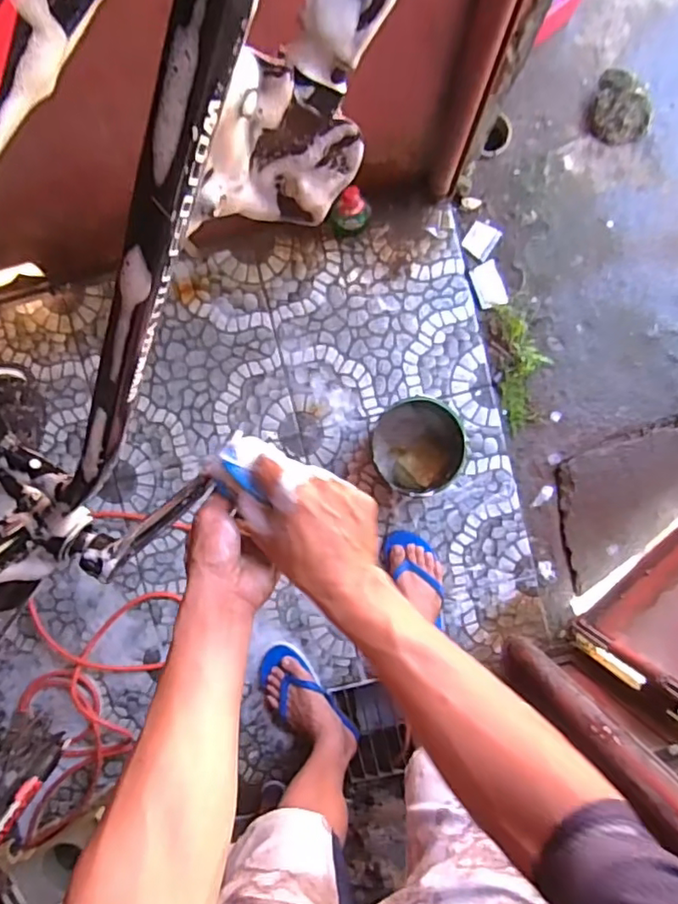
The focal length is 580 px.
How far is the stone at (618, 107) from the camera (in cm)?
113.7
